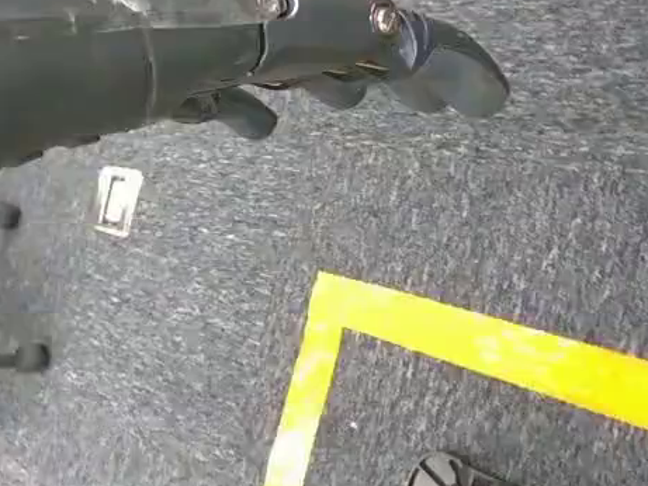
What's the depth to the spot at pixel (308, 440), in inches? Leave out the unit.
=> 28.6
Measure the spot at pixel (385, 402) to the spot at pixel (167, 224), straight line. In inches, please. Leave out the unit.
=> 19.2
Report the depth value at the carpet floor at pixel (592, 212). In inches, please. Leave out the unit.
=> 22.0
ok so the spot at pixel (533, 208) and the spot at pixel (644, 450), which one is further away from the camera in this shot
=> spot at pixel (533, 208)
whats closer to the camera the spot at pixel (62, 476) or the spot at pixel (598, 11)
=> spot at pixel (598, 11)
How far off is the spot at pixel (385, 402) from whoever took this picture, in inches? Leave out the unit.
=> 26.1
